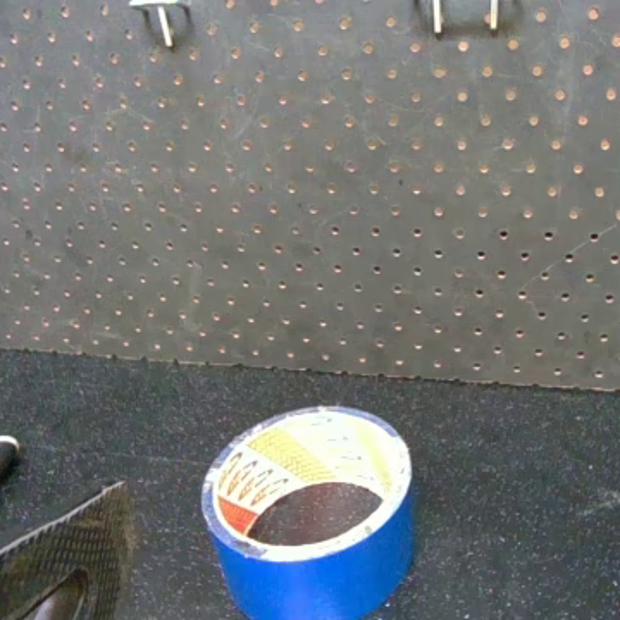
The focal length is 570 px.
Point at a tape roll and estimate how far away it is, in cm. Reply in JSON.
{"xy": [305, 491], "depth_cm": 30.3}
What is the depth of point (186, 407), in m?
0.372
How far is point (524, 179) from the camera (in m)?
0.316
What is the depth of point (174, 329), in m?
0.406
